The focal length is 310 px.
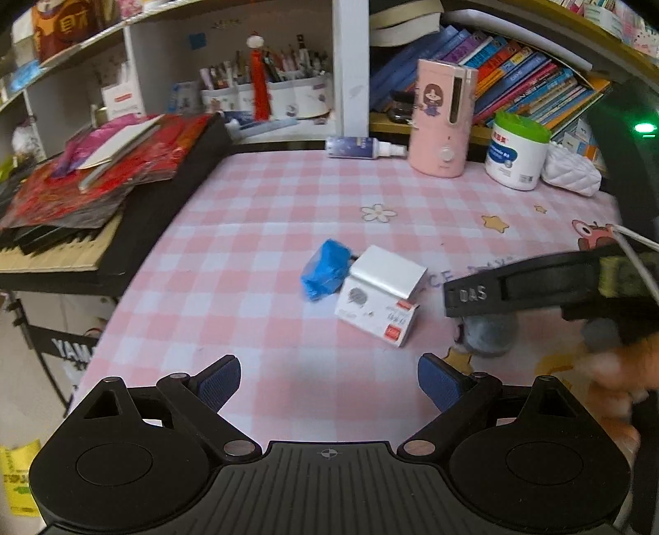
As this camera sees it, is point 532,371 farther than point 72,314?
No

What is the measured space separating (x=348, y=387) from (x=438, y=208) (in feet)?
0.82

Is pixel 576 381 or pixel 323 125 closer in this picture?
pixel 576 381

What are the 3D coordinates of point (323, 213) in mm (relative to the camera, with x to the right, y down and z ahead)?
(-7, -80, 341)

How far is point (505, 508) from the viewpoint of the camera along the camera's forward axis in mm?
37

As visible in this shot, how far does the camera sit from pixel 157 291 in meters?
0.26

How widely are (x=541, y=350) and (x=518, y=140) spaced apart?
305mm

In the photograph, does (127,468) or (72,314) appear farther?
(72,314)

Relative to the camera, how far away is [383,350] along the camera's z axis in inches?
8.61

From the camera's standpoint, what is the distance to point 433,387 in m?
0.12

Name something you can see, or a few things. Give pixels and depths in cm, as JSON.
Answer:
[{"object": "box", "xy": [377, 317], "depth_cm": 21.7}]

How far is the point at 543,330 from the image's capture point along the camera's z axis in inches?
8.78

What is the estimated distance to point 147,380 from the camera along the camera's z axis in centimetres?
19.9

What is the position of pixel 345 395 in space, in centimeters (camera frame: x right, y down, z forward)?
(1.0, 7.4, 19.6)

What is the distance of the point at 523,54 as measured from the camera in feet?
1.21

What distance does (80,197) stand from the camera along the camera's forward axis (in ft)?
0.98

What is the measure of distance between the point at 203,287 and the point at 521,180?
44.5cm

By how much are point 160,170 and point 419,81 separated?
36.2 centimetres
